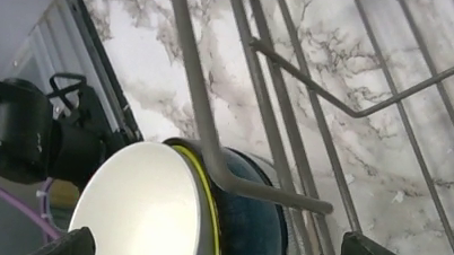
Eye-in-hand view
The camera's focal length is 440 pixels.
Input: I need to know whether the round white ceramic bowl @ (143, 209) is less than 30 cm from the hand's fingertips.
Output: Yes
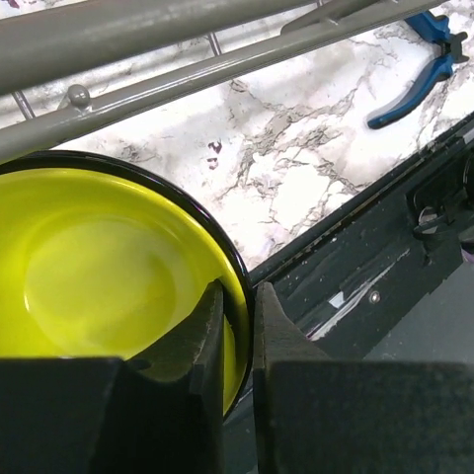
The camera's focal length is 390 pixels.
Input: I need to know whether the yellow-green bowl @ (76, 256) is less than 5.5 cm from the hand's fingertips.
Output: No
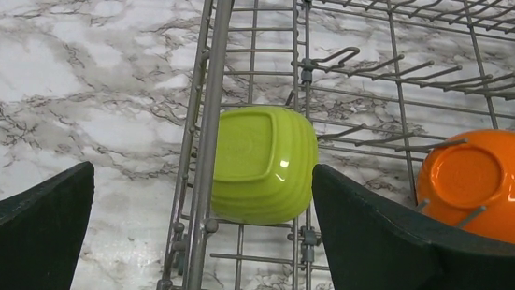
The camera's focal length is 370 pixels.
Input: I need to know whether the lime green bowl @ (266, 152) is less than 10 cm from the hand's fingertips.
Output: No
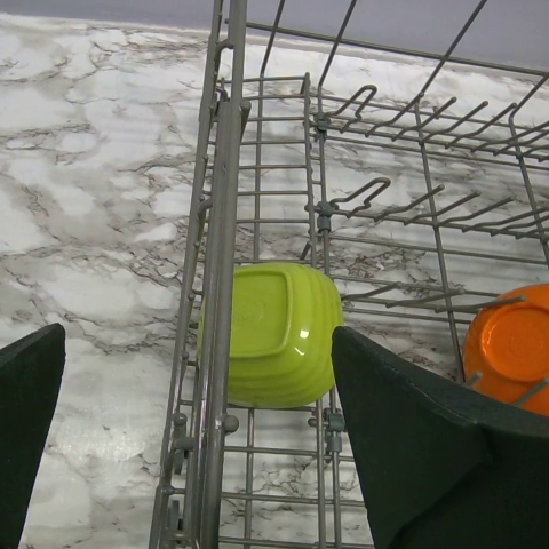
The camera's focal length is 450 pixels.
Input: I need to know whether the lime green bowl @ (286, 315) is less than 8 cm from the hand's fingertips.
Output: No
